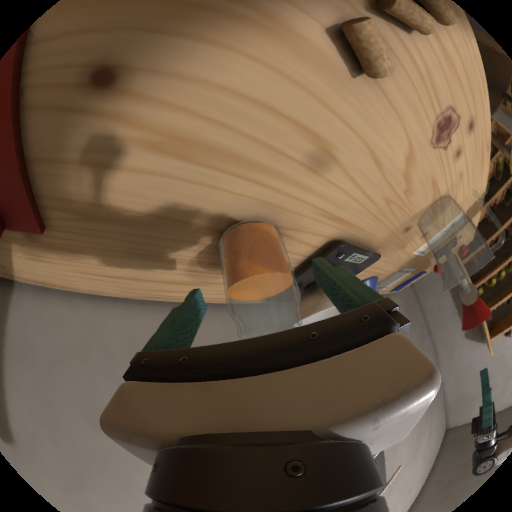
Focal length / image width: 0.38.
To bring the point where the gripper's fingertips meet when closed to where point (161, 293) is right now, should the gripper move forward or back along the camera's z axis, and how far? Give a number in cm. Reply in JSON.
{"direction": "forward", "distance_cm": 13.8}

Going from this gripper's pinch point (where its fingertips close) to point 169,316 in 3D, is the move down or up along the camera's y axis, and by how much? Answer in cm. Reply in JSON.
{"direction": "down", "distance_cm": 1.8}

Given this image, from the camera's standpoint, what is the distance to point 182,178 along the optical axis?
0.14 metres

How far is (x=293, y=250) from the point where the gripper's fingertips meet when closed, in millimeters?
118

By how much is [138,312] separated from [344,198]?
39.3cm

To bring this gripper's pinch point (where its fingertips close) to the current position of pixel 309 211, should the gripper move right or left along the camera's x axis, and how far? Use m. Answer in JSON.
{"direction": "right", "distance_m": 0.060}

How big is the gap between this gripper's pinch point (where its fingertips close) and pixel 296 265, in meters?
0.16

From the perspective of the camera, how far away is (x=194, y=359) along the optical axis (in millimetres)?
65

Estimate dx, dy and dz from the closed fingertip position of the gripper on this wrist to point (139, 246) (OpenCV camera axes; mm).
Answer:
(-140, -40, 19)

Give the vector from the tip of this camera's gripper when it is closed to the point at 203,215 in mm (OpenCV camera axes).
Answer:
(-54, -69, 3)

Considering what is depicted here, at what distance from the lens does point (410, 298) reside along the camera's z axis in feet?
3.80

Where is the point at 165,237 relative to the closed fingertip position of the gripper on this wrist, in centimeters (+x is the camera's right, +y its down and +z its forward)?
(-10.3, -4.9, 1.7)

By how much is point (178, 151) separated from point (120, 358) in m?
0.34

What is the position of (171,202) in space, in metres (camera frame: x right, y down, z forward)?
(-0.078, -0.049, 0.163)

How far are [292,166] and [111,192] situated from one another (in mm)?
163

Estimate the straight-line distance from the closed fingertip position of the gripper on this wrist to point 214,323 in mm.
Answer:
254

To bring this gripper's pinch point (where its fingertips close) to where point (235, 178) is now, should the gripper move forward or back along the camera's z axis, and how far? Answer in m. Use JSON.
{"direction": "back", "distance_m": 0.027}

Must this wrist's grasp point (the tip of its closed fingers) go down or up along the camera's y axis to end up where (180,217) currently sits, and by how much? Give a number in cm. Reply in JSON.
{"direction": "up", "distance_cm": 6.7}

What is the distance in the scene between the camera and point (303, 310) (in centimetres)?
32.0

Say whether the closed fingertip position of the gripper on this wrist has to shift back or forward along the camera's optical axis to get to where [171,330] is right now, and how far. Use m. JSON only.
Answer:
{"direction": "back", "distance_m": 0.071}
